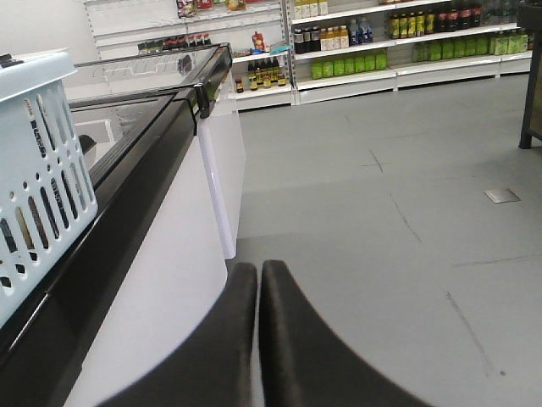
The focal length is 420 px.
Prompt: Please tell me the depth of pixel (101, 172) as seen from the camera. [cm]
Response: Approximately 52.3 cm.

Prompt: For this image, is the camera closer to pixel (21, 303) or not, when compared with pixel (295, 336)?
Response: No.

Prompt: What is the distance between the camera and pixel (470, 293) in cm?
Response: Approximately 142.2 cm.

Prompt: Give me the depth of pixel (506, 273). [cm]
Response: Approximately 148.4 cm.

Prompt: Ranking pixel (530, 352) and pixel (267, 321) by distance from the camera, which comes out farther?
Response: Pixel (530, 352).

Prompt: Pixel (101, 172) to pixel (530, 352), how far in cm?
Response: Approximately 125.7 cm.

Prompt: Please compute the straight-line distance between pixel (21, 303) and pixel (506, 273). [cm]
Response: Approximately 158.6 cm.

